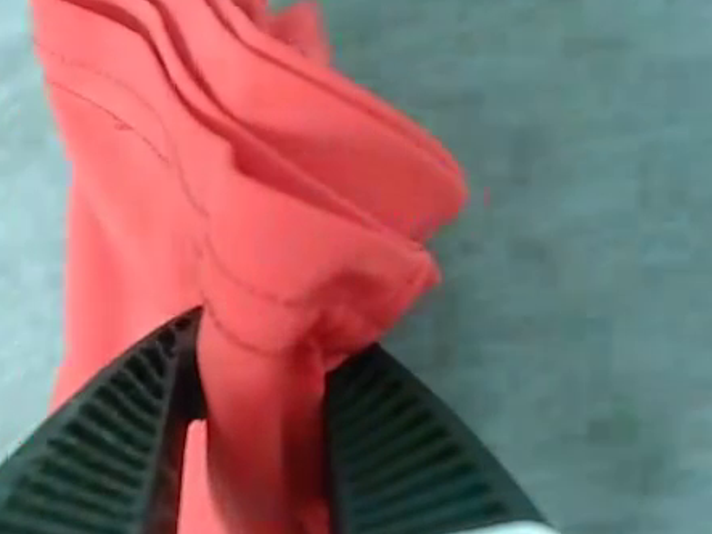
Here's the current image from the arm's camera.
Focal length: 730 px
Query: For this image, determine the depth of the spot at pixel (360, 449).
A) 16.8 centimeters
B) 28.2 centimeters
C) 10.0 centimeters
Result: C
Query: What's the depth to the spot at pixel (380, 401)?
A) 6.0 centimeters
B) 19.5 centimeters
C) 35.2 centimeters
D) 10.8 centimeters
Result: D
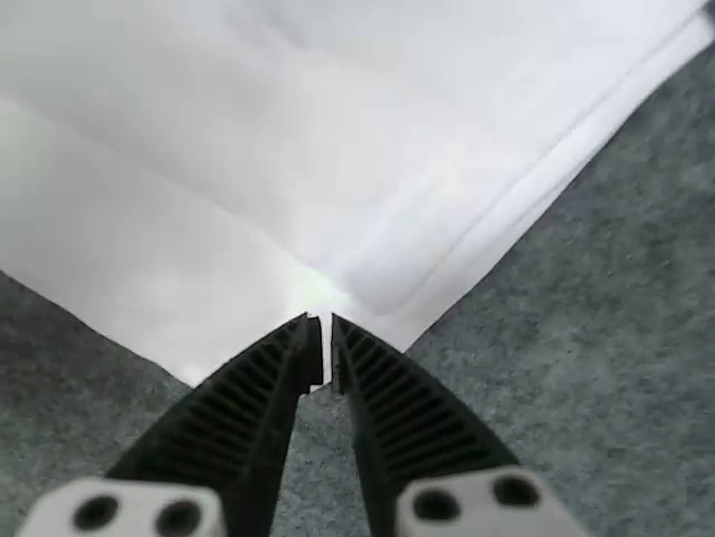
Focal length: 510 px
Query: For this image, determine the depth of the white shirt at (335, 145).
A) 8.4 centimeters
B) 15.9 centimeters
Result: B
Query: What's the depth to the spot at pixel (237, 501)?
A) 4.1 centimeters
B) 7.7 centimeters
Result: B
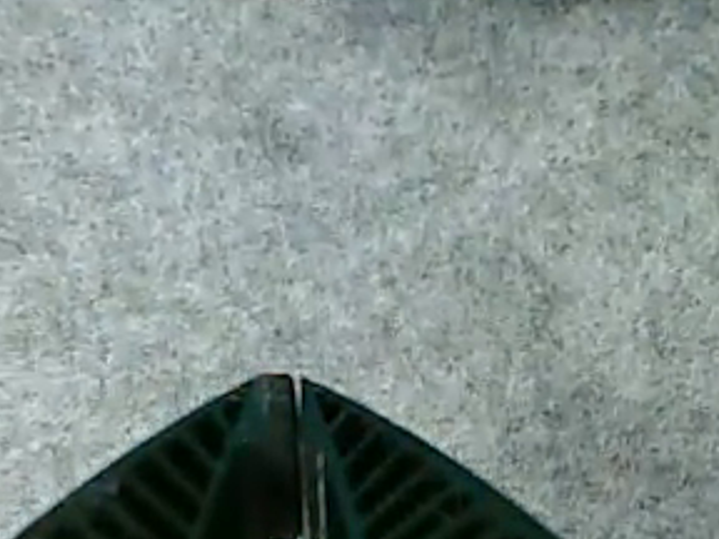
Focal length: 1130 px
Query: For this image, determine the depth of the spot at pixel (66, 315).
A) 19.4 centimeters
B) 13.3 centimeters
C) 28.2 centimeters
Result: A
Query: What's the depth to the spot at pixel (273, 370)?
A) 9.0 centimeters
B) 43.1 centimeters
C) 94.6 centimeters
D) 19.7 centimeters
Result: D
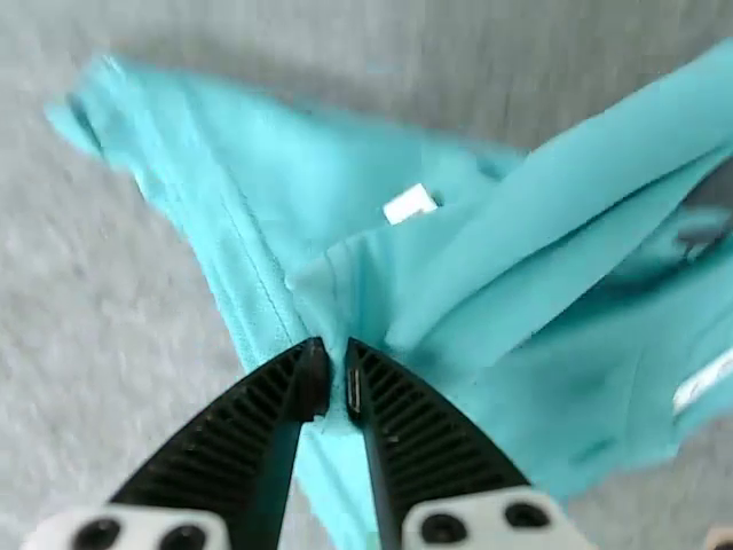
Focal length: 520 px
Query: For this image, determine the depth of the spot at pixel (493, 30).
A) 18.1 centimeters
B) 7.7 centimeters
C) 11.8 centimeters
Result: A
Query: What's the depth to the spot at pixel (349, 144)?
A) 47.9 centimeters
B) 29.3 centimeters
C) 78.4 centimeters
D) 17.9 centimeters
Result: D
